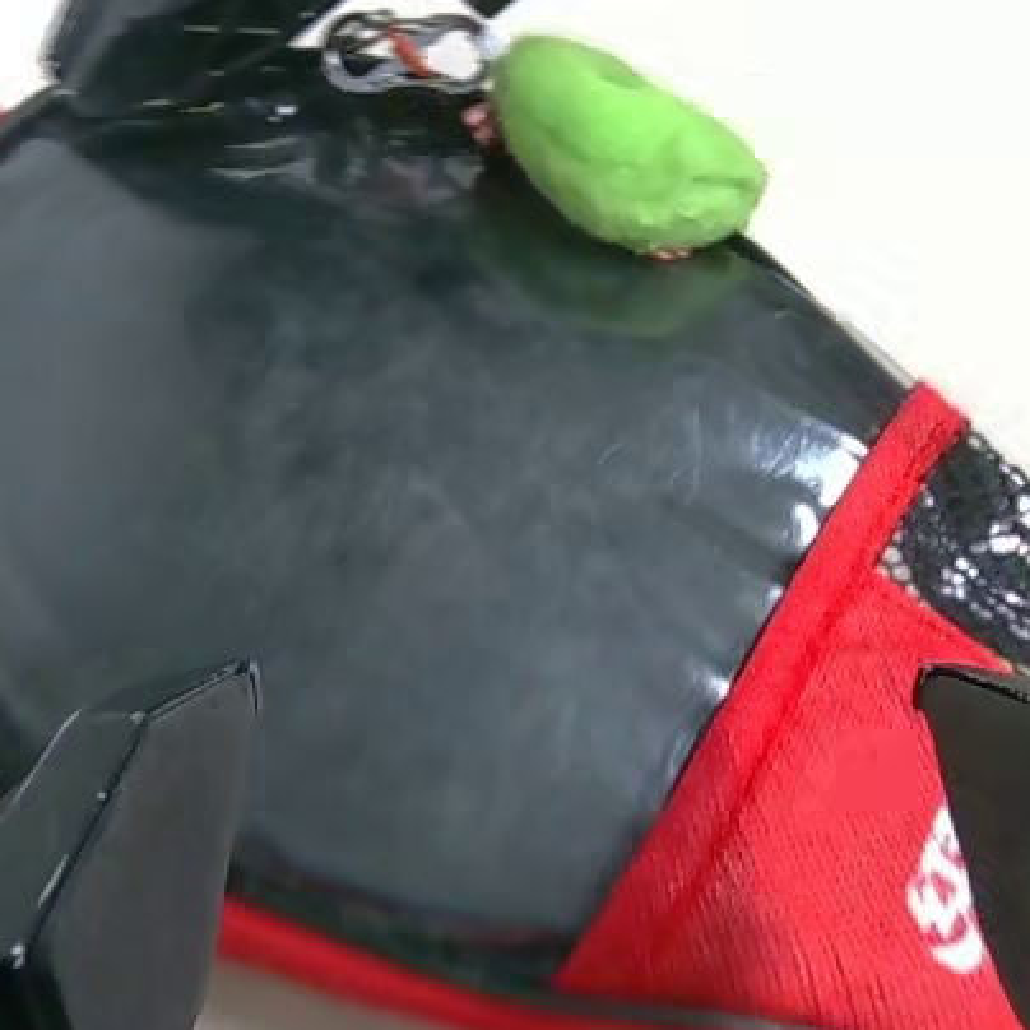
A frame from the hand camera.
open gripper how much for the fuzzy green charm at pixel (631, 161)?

Approximately 2.9 centimeters.

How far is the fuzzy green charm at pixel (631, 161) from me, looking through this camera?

It's roughly 19.3 centimeters from the lens.

